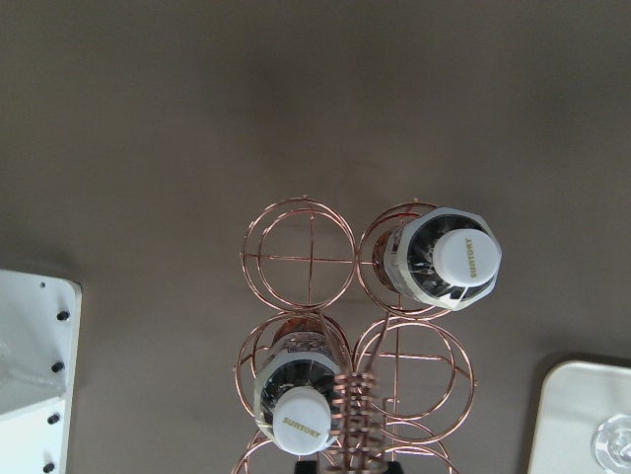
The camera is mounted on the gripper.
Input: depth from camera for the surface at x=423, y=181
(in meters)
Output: 0.486
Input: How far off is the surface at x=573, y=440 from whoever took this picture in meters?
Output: 0.471
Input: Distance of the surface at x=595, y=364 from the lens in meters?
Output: 0.470
